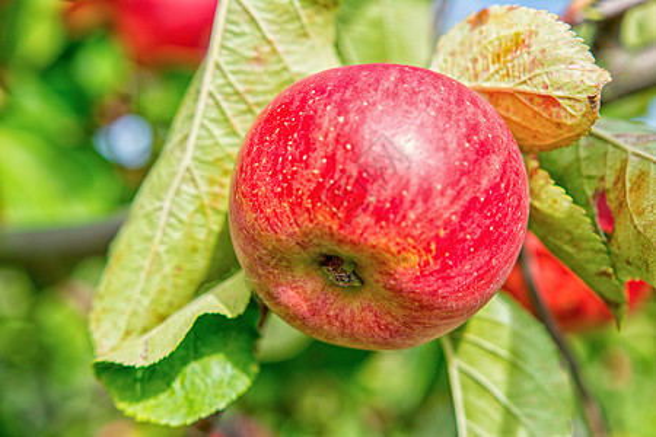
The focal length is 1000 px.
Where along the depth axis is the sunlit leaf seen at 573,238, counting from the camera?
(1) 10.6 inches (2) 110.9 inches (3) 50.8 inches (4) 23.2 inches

(1)

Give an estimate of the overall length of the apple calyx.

0.5 inches

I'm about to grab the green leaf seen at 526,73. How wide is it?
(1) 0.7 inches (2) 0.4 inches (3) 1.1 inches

(3)

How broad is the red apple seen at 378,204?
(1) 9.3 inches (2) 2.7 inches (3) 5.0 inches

(2)

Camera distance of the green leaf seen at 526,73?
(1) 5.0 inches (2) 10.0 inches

(2)

